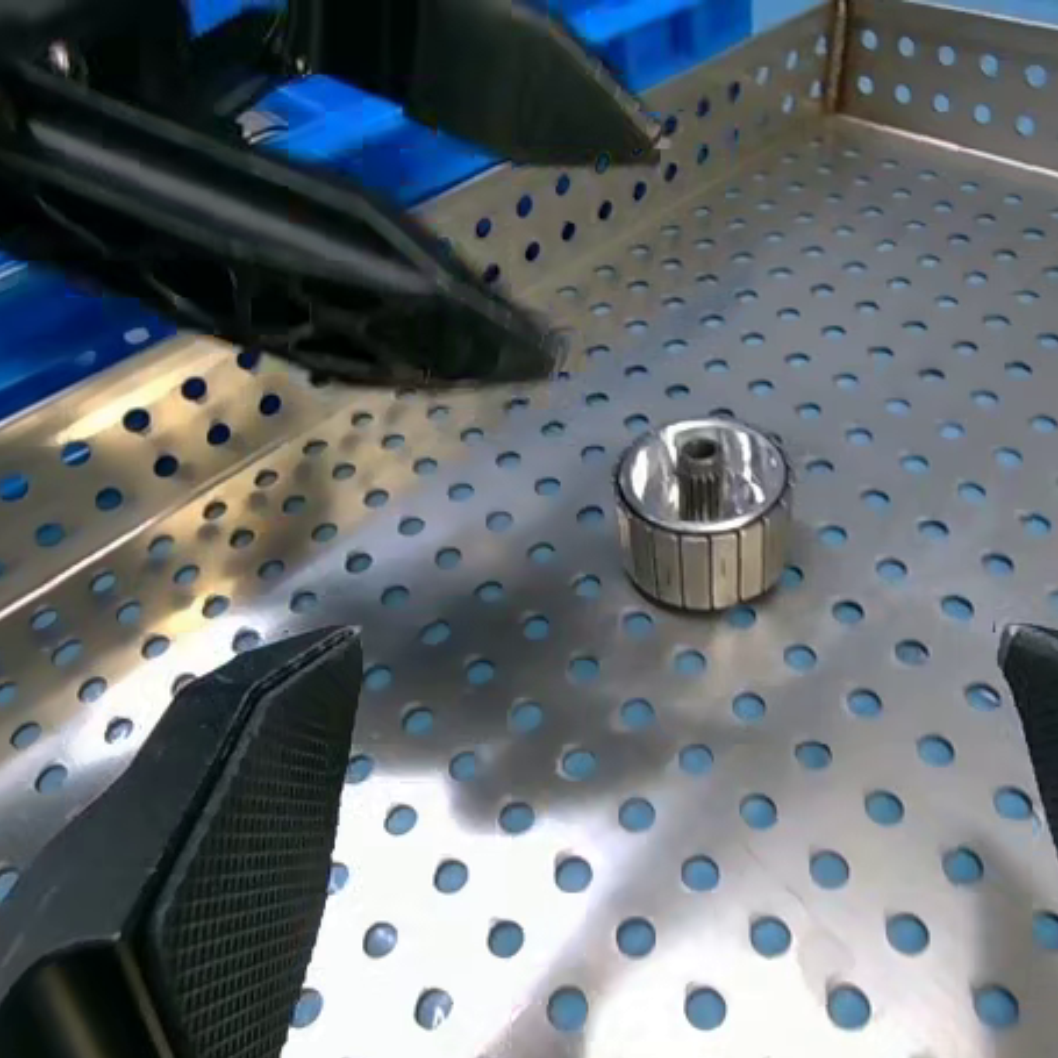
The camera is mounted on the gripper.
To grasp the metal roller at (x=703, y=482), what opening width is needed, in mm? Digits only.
32

